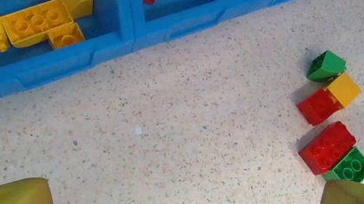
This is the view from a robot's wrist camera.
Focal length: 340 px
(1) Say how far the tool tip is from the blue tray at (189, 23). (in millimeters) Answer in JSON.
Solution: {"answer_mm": 283}
